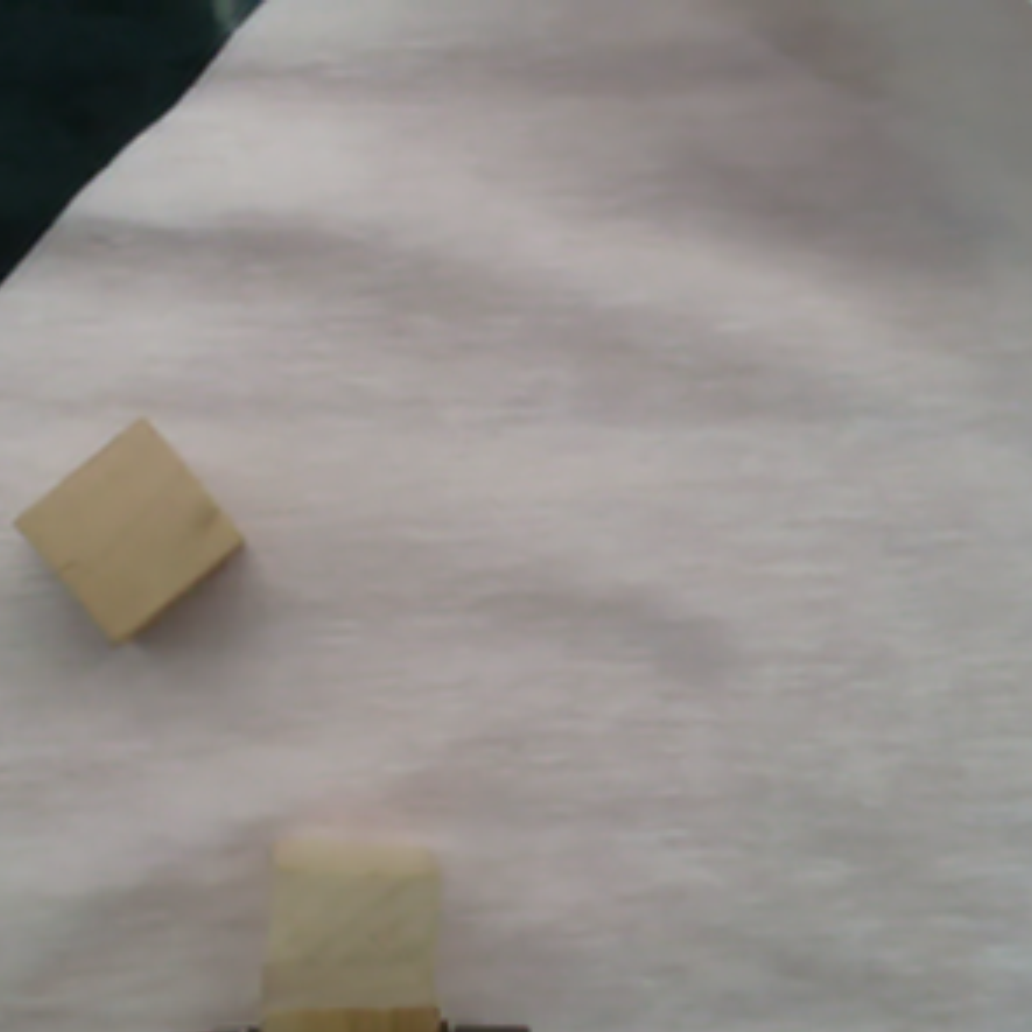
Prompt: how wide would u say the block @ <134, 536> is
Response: 1.2 in

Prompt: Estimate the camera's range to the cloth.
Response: 12.3 in

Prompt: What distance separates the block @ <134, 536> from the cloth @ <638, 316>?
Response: 4.3 in

